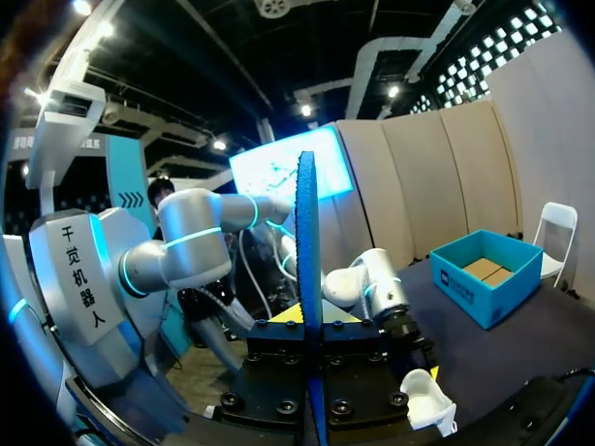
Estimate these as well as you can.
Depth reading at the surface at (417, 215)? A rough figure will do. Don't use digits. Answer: two hundred eleven centimetres
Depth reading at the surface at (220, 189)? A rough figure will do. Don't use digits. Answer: two hundred thirty-nine centimetres
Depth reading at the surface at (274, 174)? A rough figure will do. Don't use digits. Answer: one hundred eighty-three centimetres
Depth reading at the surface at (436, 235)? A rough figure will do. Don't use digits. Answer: two hundred eight centimetres
